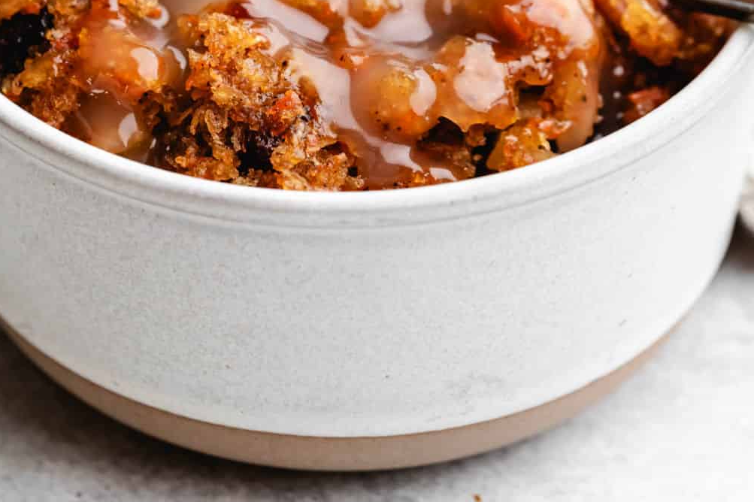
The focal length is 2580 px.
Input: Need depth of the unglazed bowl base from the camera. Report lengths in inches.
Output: 12.5 in.
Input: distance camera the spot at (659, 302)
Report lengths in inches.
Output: 12.9 in.
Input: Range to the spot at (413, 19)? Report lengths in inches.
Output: 12.7 in.
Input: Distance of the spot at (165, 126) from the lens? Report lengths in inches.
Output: 12.5 in.
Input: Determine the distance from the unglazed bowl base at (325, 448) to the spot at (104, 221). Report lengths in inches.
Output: 1.6 in.
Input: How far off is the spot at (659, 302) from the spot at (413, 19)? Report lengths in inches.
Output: 1.9 in.
